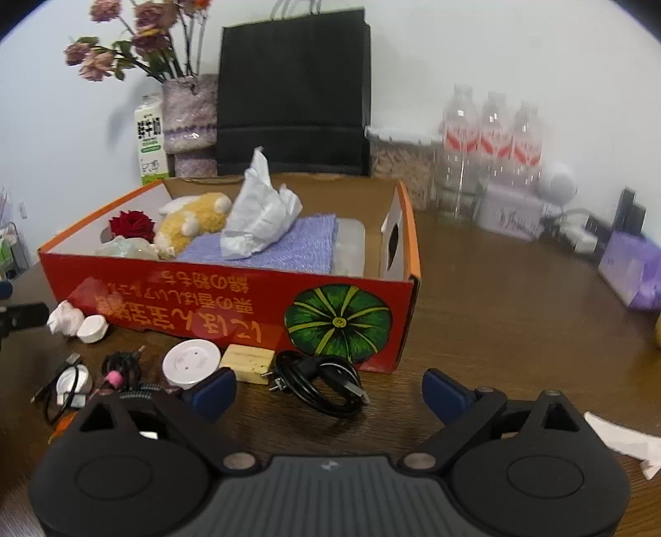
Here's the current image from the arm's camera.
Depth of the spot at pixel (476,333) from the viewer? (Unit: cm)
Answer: That's 22.7 cm.
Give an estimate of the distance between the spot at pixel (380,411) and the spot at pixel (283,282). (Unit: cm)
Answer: ~9.2 cm
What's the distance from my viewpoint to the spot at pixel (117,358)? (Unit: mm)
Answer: It's about 158 mm away.
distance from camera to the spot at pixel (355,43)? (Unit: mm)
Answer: That's 327 mm.
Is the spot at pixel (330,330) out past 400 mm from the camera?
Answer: No.
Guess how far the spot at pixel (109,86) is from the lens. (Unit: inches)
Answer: 20.6 in from the camera.
